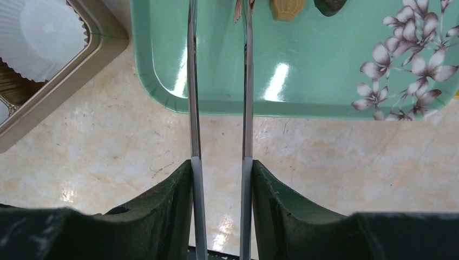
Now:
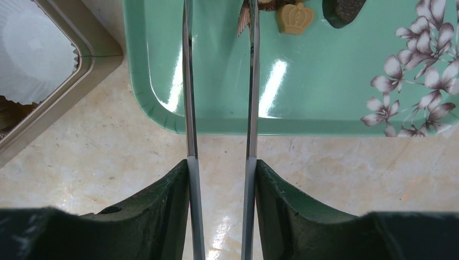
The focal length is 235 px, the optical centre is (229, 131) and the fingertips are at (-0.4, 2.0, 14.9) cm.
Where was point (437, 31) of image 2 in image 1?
[422, 20]
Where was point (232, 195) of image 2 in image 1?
[229, 177]
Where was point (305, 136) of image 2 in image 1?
[299, 118]
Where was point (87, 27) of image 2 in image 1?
[97, 10]
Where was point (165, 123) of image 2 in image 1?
[166, 103]
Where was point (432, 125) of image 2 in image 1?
[419, 110]
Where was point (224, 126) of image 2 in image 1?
[221, 108]
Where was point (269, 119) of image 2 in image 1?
[264, 102]
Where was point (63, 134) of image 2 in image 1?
[71, 113]
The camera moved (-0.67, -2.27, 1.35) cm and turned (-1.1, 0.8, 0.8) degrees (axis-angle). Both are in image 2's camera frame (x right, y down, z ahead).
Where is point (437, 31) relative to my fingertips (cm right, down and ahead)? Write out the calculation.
In image 1: (422, 20)
Lens distortion: small
Corrected for the turn = (422, 20) rotated by (1.1, -0.8, -0.8) degrees = (417, 13)
Shift in x = 417 - 437 = -20 px
Pixels from centre = 417 - 229 = 188 px
Depth = (focal length × move right - pixels from centre × move ahead) / shift = (235 × (-0.67) - 188 × 1.35) / (-20) = (-157.45 - 253.8) / (-20) = -411.25 / (-20) = 20.6 cm
Right of the camera ≈ 18.5 cm
Down from the camera ≈ -8.9 cm
From the fingertips = (right, down, depth) - fingertips = (18.5, -8.9, 20.6) - (-0.4, 2.0, 14.9) = (18.9, -10.9, 5.7) cm
Would the fingertips close on that exact spot? no
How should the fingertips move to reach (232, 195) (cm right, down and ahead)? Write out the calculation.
In image 1: (229, 177)
Lens distortion: small
Corrected for the turn = (229, 177) rotated by (1.1, -0.8, -0.8) degrees = (226, 172)
Shift in y = 172 - 195 = -23 px
Pixels from centre = 172 - 131 = 41 px
Depth = (focal length × move down - pixels from centre × move ahead) / shift = (235 × (-2.27) - 41 × 1.35) / (-23) = (-533.45 - 55.35) / (-23) = -588.8 / (-23) = 25.6 cm
Right of the camera = (x - centre x) × depth / focal length = (232 - 229) × 25.6 / 235 = 0.3 cm
Down from the camera = (y - centre y) × depth / focal length = (195 - 131) × 25.6 / 235 = 7.0 cm
From the fingertips = (right, down, depth) - fingertips = (0.3, 7.0, 25.6) - (-0.4, 2.0, 14.9) = (0.7, 5.0, 10.7) cm
Would the fingertips close on that exact spot? no
